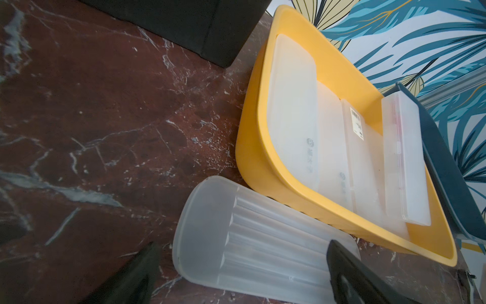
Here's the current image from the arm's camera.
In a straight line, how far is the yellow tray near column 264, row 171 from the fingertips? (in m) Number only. 0.05
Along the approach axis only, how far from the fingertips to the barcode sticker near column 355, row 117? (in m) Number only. 0.24
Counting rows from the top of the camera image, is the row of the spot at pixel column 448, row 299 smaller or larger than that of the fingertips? larger
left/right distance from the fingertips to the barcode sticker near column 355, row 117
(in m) right by 0.21
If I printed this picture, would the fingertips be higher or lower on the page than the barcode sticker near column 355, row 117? lower
